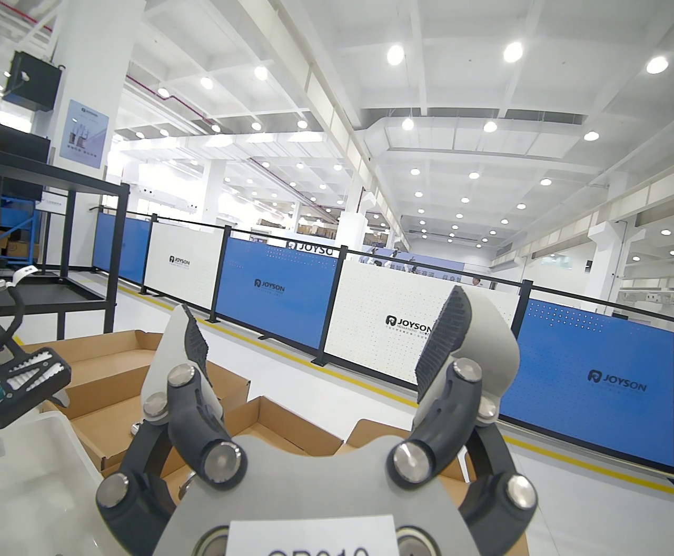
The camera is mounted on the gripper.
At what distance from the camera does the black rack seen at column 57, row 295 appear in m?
0.72

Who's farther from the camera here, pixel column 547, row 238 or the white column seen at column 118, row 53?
pixel column 547, row 238

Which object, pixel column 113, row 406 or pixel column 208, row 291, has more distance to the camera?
pixel column 208, row 291

